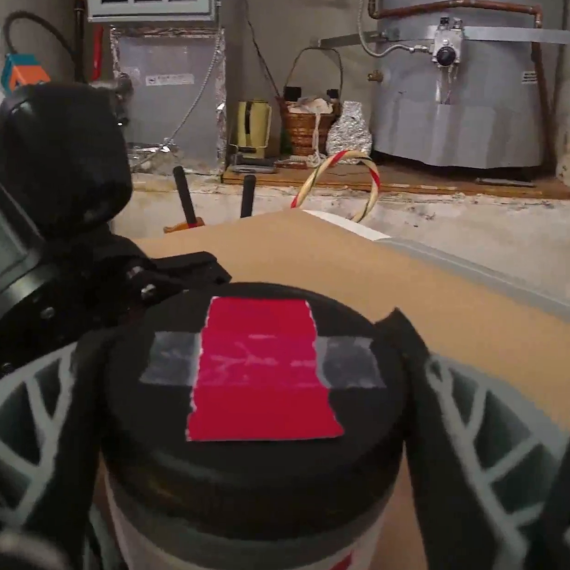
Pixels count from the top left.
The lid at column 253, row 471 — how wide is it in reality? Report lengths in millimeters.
Something like 59 mm.

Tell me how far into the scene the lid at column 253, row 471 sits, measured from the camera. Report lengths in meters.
Close to 0.073 m.

